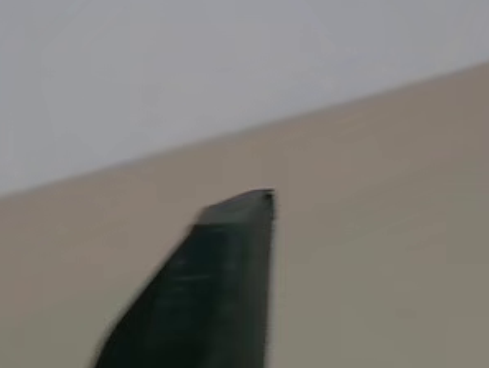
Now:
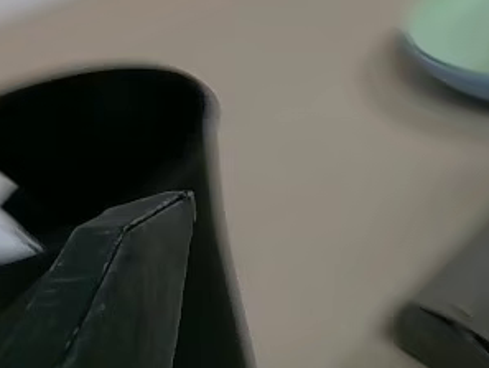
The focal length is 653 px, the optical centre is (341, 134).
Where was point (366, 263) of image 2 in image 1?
out of view
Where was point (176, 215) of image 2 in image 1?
on the gripper
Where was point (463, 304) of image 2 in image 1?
out of view
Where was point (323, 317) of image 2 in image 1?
out of view
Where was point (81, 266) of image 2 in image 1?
on the gripper
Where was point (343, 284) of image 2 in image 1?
out of view
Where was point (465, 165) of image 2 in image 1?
out of view
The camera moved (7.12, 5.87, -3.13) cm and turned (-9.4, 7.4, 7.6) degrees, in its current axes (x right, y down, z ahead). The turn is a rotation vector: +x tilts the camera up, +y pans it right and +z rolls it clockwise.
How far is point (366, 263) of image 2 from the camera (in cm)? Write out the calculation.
Match in image 1: out of view, so can't triangulate
Depth by eye ≈ 26.0 cm
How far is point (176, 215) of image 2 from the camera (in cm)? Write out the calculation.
Match in image 1: it moves with the camera, so can't triangulate
Depth by eye ≈ 9.6 cm
